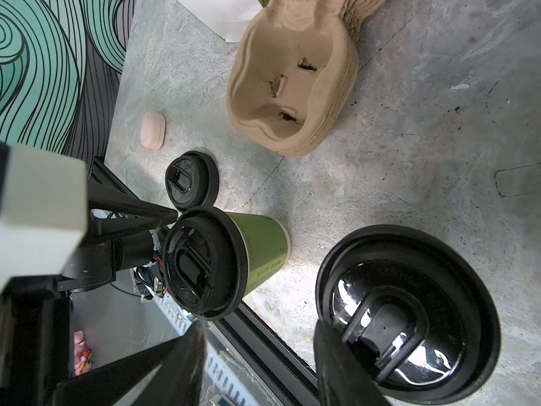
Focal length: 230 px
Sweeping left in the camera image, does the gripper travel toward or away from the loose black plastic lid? toward
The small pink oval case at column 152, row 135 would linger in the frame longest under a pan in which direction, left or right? left
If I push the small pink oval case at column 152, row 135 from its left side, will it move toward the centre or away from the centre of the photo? toward the centre
